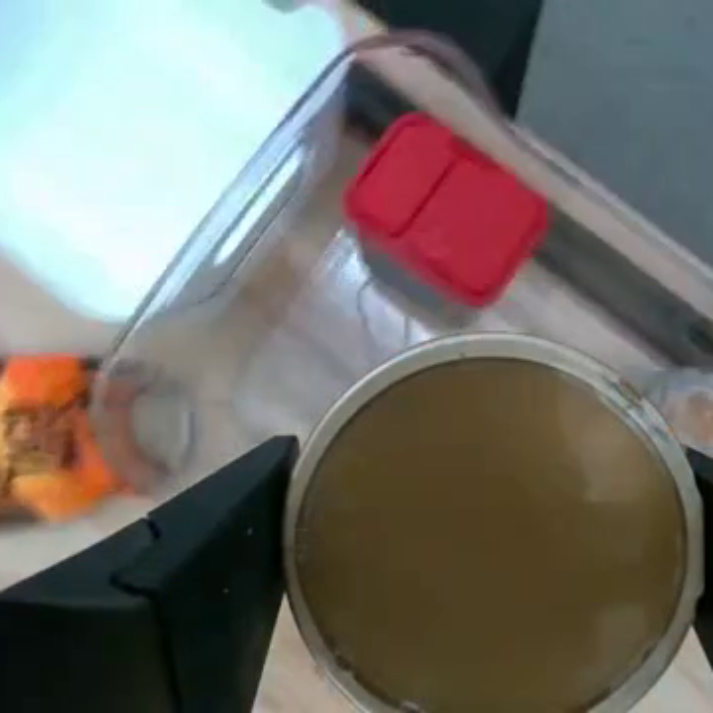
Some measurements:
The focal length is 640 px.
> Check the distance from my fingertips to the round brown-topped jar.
The round brown-topped jar is located 1 in from the end effector's fingertips.
